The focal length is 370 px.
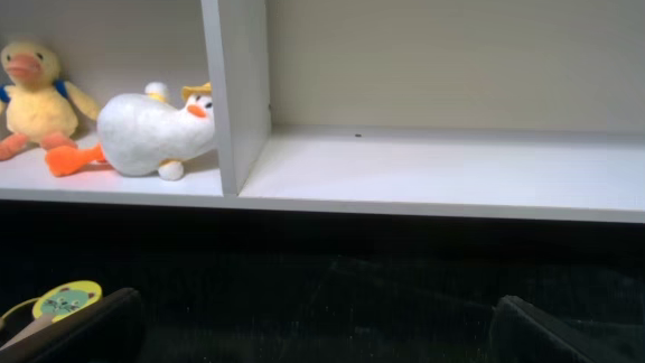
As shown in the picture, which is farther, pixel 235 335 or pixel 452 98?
pixel 452 98

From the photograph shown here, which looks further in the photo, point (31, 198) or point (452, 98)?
point (452, 98)

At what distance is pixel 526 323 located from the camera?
0.084 meters

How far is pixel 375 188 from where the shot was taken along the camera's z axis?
1.128 ft

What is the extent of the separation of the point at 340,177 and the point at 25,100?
344 mm

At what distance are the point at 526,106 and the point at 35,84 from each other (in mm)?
579

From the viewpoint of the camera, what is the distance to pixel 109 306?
82 mm

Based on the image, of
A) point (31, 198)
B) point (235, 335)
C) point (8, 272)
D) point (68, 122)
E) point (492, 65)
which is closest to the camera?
point (235, 335)

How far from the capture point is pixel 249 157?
36.8cm

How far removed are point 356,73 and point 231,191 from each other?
0.780 feet

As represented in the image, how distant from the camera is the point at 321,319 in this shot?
311mm

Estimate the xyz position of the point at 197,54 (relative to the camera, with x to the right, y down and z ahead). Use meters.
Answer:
(-0.144, -0.146, 0.421)

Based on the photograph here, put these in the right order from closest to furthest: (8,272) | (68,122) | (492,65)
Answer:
(8,272)
(68,122)
(492,65)

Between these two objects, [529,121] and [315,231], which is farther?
[529,121]

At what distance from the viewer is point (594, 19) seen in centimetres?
43.1

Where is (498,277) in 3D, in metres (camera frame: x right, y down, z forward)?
(0.173, 0.094, 0.358)

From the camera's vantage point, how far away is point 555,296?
335 millimetres

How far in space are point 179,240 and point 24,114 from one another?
0.683ft

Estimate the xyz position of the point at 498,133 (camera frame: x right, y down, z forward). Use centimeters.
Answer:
(22.8, -6.1, 47.6)

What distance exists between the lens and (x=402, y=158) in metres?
0.407

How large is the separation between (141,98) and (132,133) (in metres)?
0.042

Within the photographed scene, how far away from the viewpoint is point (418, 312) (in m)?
0.319

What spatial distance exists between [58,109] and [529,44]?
549mm
